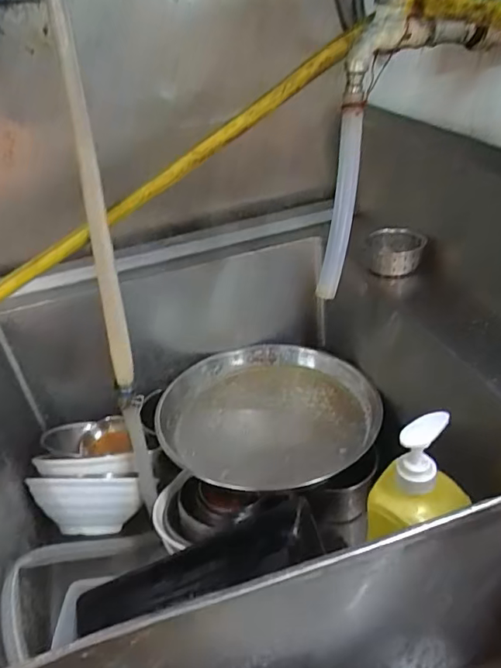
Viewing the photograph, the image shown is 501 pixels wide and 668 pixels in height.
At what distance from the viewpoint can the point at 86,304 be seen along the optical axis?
0.737 meters

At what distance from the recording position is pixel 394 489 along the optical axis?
489 mm

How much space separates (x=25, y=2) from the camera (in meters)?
0.628

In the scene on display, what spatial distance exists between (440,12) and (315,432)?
52.7cm

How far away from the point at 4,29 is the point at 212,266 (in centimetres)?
39.7

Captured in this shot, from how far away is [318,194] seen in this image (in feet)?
3.095

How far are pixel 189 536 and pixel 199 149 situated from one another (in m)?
0.434

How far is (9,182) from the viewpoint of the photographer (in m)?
0.766

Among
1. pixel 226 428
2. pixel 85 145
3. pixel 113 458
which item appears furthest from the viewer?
pixel 226 428

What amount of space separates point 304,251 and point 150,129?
0.307 m

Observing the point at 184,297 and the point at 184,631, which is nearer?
the point at 184,631

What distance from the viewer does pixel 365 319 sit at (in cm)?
87.6

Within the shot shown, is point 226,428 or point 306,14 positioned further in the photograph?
point 306,14

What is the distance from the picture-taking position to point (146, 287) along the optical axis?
2.627 feet

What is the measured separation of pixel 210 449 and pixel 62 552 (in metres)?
0.232

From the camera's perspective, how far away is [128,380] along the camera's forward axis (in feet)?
2.038

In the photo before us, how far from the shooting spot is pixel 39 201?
790mm

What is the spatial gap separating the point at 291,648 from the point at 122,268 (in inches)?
22.02

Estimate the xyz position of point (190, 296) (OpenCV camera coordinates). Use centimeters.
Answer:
(-9.4, -5.9, 82.3)

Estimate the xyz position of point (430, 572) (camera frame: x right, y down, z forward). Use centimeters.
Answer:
(14.6, 19.3, 42.9)

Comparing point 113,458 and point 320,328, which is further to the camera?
point 320,328

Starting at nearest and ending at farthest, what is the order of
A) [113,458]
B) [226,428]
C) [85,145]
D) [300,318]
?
[85,145] < [113,458] < [226,428] < [300,318]

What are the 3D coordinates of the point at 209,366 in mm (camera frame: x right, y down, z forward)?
(-66, 54, 859)
